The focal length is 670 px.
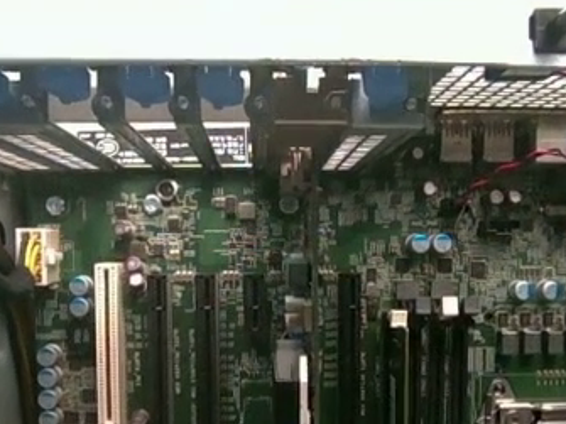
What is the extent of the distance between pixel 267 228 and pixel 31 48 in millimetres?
162

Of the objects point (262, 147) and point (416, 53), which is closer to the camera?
point (416, 53)

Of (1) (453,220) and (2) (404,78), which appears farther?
(1) (453,220)

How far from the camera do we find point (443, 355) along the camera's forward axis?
28.4cm

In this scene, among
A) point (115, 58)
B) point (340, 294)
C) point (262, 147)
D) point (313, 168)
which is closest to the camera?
point (115, 58)

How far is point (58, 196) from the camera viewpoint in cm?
28.7

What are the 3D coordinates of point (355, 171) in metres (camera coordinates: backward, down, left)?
(-0.291, -0.017, -0.031)

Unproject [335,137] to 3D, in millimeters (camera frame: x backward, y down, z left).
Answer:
(-202, -22, -16)

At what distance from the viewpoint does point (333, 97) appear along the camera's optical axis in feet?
0.591

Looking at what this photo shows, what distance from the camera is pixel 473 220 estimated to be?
11.49 inches

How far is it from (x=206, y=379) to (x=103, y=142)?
0.375 ft

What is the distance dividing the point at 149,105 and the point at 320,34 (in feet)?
0.184

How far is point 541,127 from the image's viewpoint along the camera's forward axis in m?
0.267

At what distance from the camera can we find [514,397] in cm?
28.8

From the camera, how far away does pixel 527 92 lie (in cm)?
23.2

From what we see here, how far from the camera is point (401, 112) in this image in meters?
0.184

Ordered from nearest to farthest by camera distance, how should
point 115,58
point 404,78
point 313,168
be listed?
point 115,58 < point 404,78 < point 313,168

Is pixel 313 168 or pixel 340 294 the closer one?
pixel 313 168

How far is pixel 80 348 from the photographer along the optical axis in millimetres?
282

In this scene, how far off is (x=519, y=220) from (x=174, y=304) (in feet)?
0.507

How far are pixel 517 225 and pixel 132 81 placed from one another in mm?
182

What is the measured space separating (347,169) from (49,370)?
15.1cm

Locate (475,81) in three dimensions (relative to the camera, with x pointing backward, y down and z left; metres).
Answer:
(-0.218, -0.041, -0.062)
